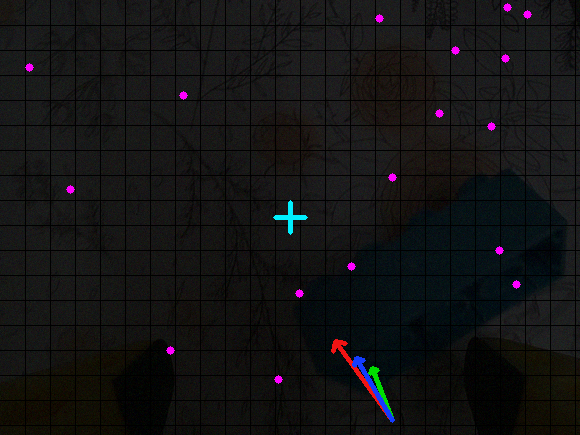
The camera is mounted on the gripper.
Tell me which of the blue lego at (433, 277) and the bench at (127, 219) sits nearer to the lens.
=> The blue lego
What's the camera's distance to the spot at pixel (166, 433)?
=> About 141 mm
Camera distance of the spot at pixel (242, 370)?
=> About 135 mm
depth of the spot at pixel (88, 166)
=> About 156 mm
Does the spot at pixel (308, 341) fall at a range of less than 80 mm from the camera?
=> No
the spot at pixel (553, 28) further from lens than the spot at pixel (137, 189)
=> No
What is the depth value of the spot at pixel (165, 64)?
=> About 150 mm
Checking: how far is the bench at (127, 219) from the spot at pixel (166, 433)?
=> About 74 mm
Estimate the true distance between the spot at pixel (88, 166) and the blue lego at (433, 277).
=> About 130 mm
